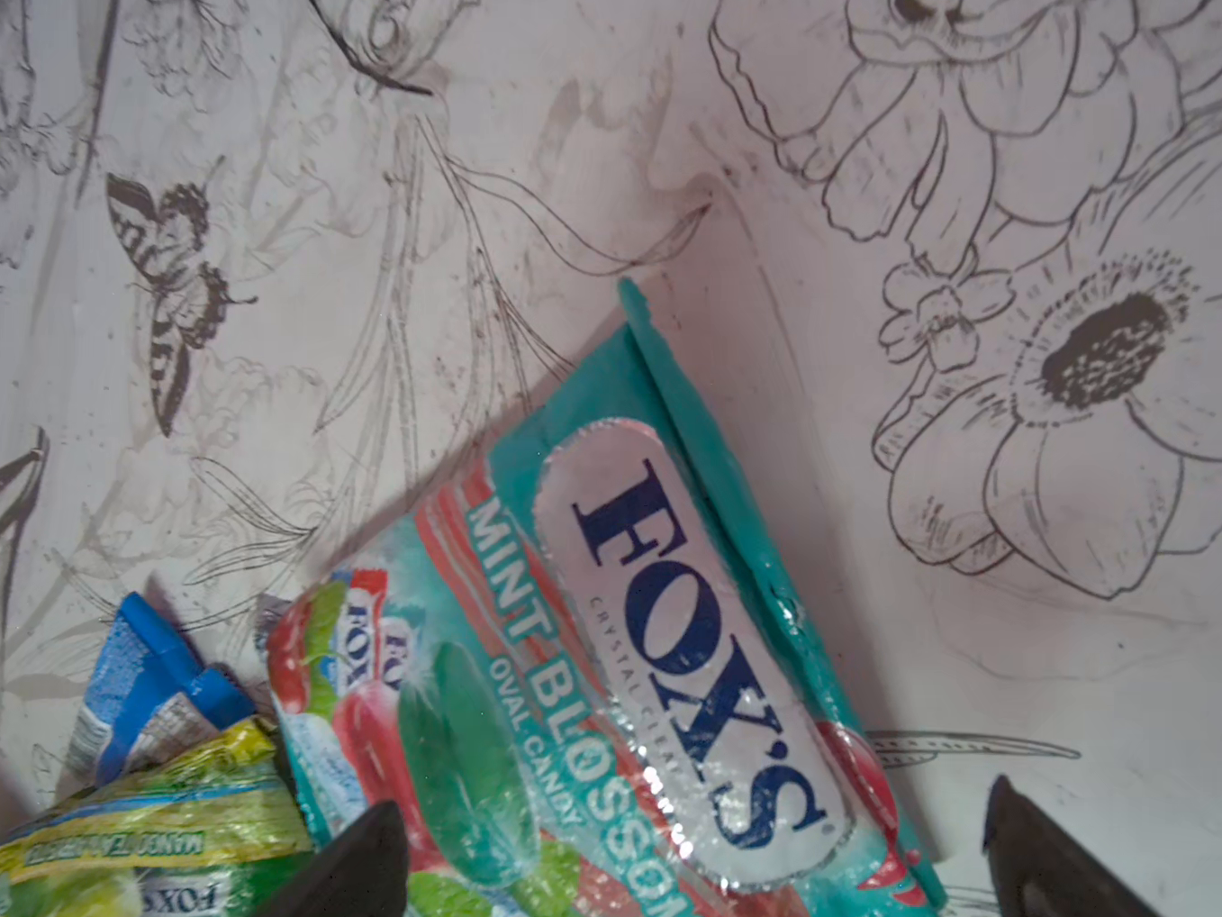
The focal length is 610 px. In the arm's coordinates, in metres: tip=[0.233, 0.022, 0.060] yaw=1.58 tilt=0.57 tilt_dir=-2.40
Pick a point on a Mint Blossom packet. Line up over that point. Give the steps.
Mint Blossom packet: at (640, 672)
Where the gripper would land: (741, 757)
Offset right in the picture: about -0.021 m
Offset up in the picture: about 0.014 m
Picture right, in the arm's axes = (cos(yaw), sin(yaw)) = (cos(1.58), sin(1.58)) = (-0.009, 1.000)
Picture up, in the arm's axes = (-sin(yaw), cos(yaw)) = (-1.000, -0.009)
Move = offset right * picture right + offset up * picture up = -0.021 * (-0.009, 1.000) + 0.014 * (-1.000, -0.009) = (-0.014, -0.021) m
Target = tip + move = (0.233, 0.022) + (-0.014, -0.021) = (0.219, 0.001) m
Distance to move = sqrt((-0.014)^2 + (-0.021)^2) = 0.025 m
Lined up before moving (within 0.02 m)? 0.025 >= 0.02, so no
